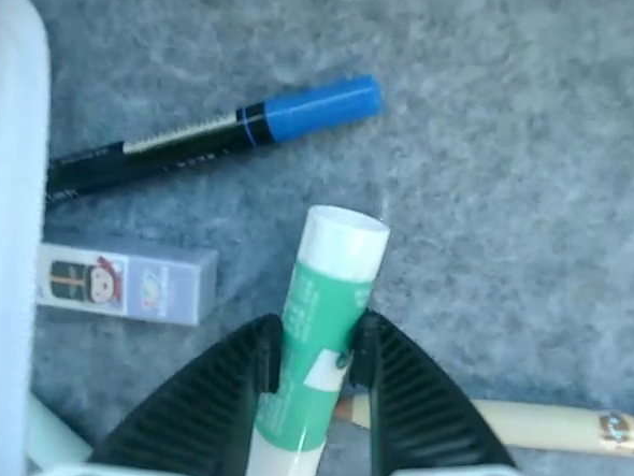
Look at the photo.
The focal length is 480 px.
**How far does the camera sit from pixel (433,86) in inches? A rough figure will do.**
5 inches

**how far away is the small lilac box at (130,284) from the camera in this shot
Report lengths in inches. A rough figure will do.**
5 inches

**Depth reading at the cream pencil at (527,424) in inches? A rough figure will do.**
5 inches

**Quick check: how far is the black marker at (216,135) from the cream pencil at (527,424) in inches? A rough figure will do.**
4 inches

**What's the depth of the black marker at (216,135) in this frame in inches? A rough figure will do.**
5 inches

